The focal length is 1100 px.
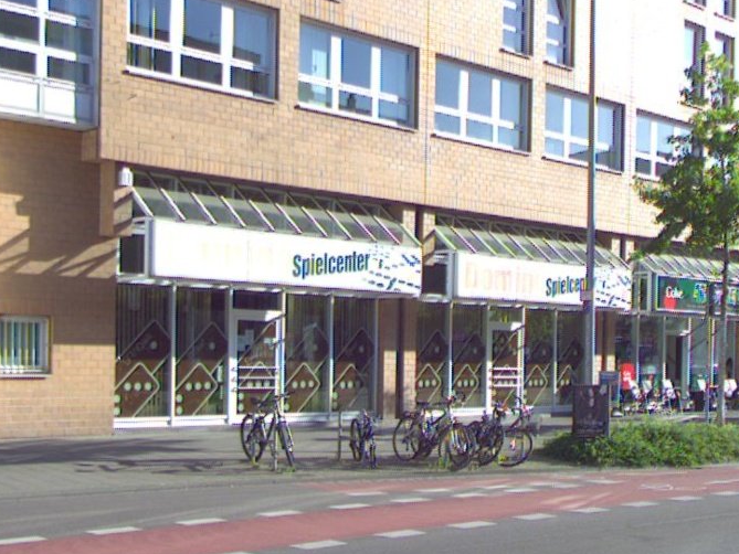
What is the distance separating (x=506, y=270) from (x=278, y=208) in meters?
6.22

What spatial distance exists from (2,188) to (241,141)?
4649 millimetres

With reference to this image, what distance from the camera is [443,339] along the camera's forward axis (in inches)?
1016

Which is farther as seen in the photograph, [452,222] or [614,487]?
[452,222]

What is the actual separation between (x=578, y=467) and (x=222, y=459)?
563 cm

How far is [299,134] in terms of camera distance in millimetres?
21847

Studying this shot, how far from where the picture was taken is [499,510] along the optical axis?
37.3 feet

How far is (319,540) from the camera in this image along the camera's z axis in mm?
9344

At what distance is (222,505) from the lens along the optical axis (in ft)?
38.3

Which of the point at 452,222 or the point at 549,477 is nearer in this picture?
the point at 549,477

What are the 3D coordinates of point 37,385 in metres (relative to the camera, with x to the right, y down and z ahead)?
(-5.74, 1.80, 18.55)

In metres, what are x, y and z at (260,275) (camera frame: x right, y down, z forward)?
(-2.05, -0.01, 20.44)

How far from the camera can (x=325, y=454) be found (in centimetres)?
1723

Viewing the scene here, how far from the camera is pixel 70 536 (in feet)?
30.9

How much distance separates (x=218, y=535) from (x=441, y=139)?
16120 millimetres

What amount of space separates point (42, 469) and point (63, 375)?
4.75 metres

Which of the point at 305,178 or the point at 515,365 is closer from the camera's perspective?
the point at 305,178

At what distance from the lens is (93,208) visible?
19419mm

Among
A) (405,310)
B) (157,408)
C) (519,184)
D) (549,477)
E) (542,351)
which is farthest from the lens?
(542,351)

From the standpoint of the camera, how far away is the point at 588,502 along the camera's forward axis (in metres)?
12.3

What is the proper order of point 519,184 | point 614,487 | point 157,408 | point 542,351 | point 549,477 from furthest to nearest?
1. point 542,351
2. point 519,184
3. point 157,408
4. point 549,477
5. point 614,487

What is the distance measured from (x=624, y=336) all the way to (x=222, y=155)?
14.3 meters

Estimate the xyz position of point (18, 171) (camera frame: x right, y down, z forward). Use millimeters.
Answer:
(-5949, -1712, 18460)
